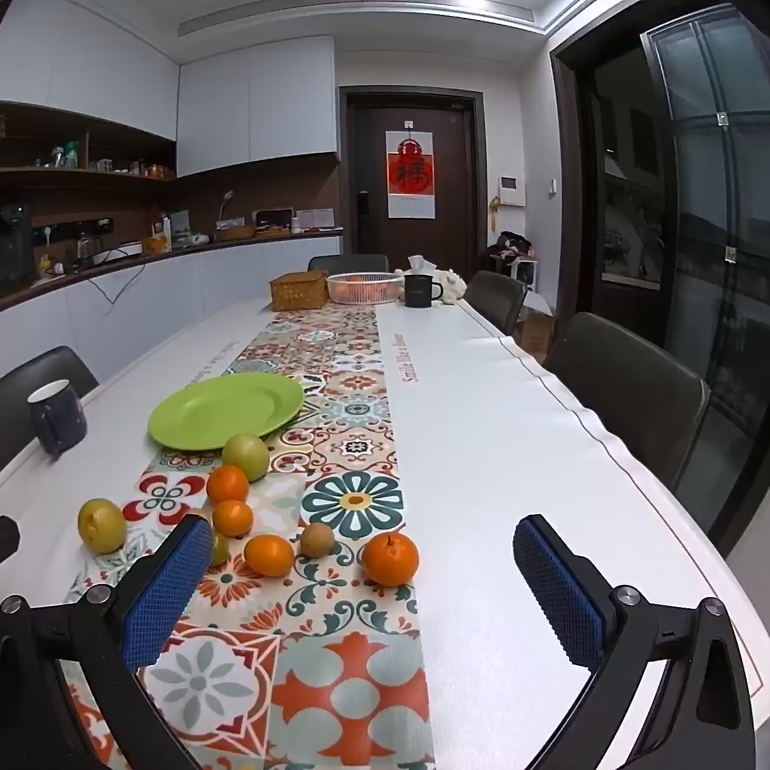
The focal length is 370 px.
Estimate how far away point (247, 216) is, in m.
2.129
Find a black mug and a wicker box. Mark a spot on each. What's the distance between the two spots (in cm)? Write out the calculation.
Black mug: pixel (60, 426), depth ≈ 38.9 cm
Wicker box: pixel (294, 289), depth ≈ 106.4 cm
Difference in the image plane ≈ 44.5 cm
Depth difference = 106.4 - 38.9 = 67.5 cm
Distance = √(difference in the image plane² + depth difference²) = √(44.5² + 67.5²) = 80.8 cm
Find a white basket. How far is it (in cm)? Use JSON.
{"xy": [350, 287], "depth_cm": 110.6}
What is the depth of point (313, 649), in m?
0.196
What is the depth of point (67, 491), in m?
0.326
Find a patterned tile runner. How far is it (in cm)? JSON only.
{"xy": [300, 672], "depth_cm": 18.1}
